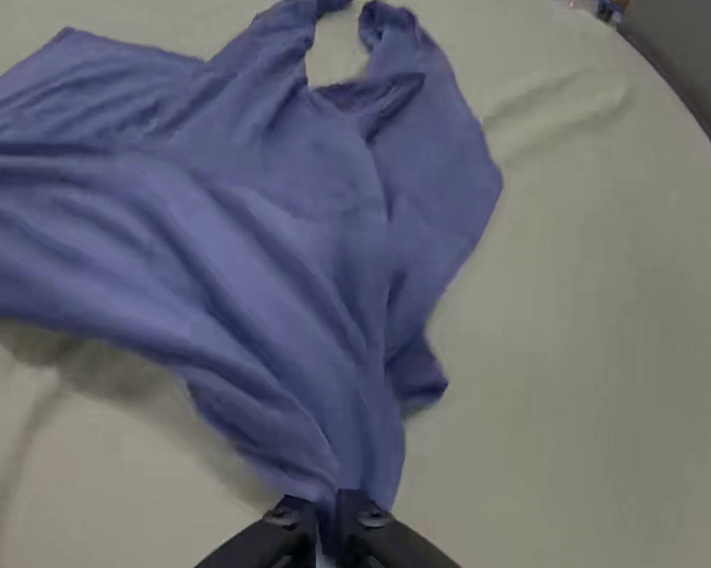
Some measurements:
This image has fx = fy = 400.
Operator: Which one is less deep in the scene, point [522, 344] or point [228, 222]?
Robot: The nearer one is point [228, 222].
Operator: Which one is less deep in the scene, point [65, 375] or point [81, 562]?
Robot: The nearer one is point [81, 562].
Operator: please estimate depth for point [200, 208]
Robot: 15.5 centimetres or so.
Operator: Measure how far point [522, 344] and point [295, 279] are from each other.
Robot: That's roughly 13.4 centimetres.
Operator: need distance point [65, 375] to point [200, 208]
Robot: I get 10.5 centimetres.
Operator: Less than 30 centimetres from the camera: is that where point [295, 279] is?
Robot: Yes
